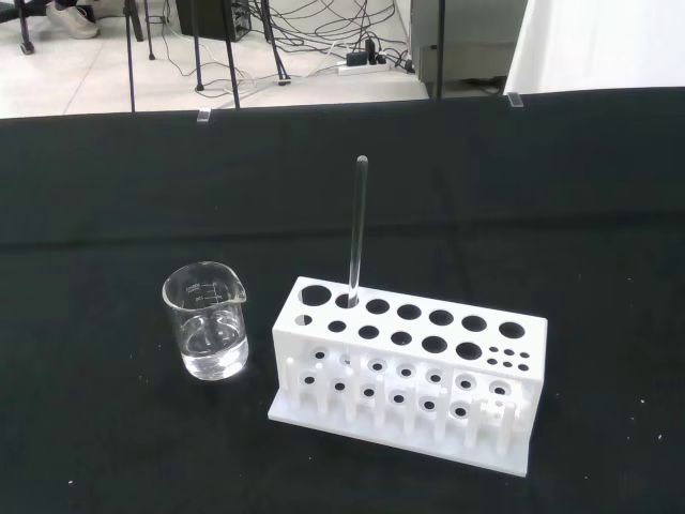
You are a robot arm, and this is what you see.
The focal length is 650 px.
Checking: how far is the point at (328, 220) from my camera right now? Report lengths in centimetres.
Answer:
82.5 centimeters.
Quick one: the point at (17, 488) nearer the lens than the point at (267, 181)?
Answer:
Yes.
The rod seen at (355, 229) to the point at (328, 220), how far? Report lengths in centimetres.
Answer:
30.3 centimeters.
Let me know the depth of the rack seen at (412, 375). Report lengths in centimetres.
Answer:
55.7 centimeters.
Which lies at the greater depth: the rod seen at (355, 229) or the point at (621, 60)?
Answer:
The point at (621, 60).
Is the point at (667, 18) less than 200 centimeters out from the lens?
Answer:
Yes.
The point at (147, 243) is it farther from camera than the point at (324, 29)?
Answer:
No.
